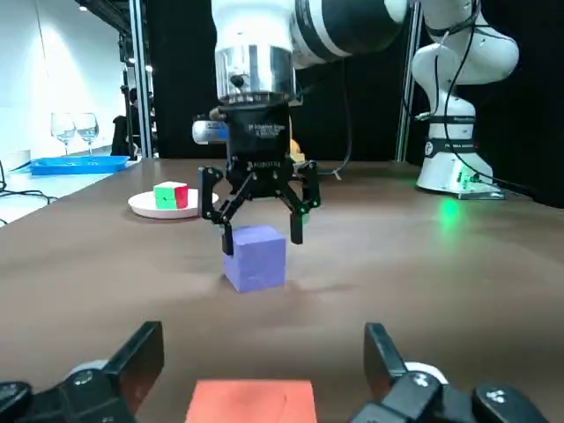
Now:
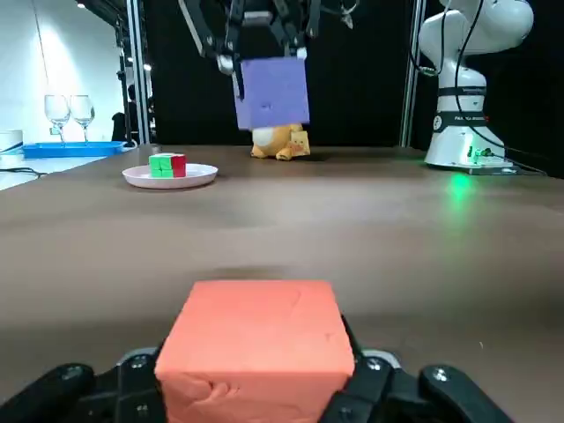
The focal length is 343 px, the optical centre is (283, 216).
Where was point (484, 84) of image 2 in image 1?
[473, 113]
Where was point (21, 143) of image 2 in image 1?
[29, 162]
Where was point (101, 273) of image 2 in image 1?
[118, 323]
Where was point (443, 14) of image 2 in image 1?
[436, 49]
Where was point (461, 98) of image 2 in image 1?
[451, 126]
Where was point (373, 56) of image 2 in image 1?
[370, 74]
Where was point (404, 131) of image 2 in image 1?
[400, 145]
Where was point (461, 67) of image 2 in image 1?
[451, 97]
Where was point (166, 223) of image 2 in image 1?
[173, 263]
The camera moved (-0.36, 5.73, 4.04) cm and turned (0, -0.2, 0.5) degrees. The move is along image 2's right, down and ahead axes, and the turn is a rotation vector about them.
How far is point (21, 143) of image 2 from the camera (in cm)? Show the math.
Same point in image 1: (29, 162)
Lens distortion: small
With the camera's turn undone = (29, 162) rotated by (0, 0.2, -0.5) degrees = (30, 164)
Disparity in y = 164 - 143 = 21 px
Pixels from centre = 164 - 216 = -52 px
Depth = (focal length * move down - pixels from centre * move ahead) / disparity = (343 * 5.73 - (-52) * 4.04) / 21 = (1965.39 - (-210.08)) / 21 = 2175.47 / 21 = 103.6 cm
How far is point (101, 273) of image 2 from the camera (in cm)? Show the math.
Same point in image 1: (118, 323)
Lens distortion: small
With the camera's turn undone = (118, 323) rotated by (0, 0.2, -0.5) degrees = (120, 324)
Disparity in y = 324 - 273 = 51 px
Pixels from centre = 324 - 216 = 108 px
Depth = (focal length * move down - pixels from centre * move ahead) / disparity = (343 * 5.73 - 108 * 4.04) / 51 = (1965.39 - 436.32) / 51 = 1529.07 / 51 = 30.0 cm
